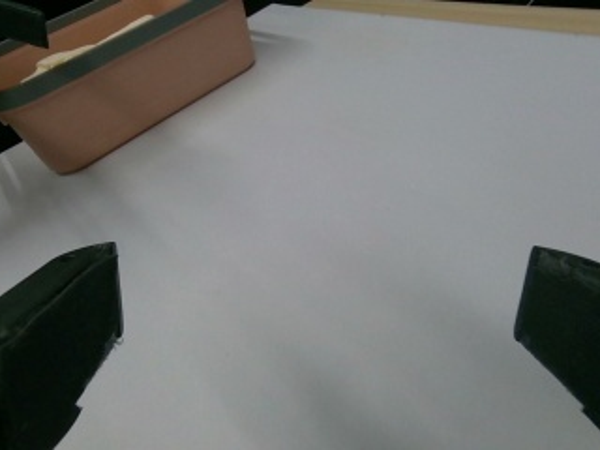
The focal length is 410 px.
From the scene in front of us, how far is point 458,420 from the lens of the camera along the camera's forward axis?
0.16 metres

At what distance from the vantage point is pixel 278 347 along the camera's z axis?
0.658ft

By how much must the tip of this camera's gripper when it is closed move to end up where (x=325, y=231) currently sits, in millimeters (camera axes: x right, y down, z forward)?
(13, -2, 137)

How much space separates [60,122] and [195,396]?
274 mm

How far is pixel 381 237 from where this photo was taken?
0.24m

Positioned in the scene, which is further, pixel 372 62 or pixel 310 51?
pixel 310 51

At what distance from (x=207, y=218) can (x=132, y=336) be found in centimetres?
9.5

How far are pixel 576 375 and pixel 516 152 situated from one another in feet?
0.70

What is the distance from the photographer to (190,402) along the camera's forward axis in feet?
0.62

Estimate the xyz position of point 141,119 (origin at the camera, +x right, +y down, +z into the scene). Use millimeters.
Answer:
(-155, -103, 389)

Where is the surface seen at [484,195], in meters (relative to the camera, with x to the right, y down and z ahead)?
(0.106, -0.017, 0.241)

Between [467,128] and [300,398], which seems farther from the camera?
[467,128]

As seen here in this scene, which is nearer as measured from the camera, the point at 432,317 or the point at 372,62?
the point at 432,317

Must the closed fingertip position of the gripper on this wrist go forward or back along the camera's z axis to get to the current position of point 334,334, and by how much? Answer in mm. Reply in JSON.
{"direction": "forward", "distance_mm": 87}

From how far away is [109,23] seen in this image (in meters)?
0.49

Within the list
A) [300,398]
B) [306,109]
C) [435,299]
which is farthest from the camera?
[306,109]

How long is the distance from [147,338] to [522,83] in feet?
1.03

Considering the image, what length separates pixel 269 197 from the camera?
284mm

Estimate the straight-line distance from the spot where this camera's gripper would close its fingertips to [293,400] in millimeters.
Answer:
99

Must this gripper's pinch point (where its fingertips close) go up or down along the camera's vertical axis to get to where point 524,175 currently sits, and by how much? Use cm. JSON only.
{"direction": "up", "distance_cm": 3.6}

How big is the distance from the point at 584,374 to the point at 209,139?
331mm

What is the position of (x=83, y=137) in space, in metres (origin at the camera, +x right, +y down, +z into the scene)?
(-0.196, -0.079, 0.358)

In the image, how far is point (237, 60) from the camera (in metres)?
0.43

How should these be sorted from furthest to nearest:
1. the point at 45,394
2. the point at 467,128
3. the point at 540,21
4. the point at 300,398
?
1. the point at 540,21
2. the point at 467,128
3. the point at 300,398
4. the point at 45,394

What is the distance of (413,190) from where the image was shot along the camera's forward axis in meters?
0.26

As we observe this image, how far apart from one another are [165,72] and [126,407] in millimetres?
306

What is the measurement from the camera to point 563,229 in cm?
21.3
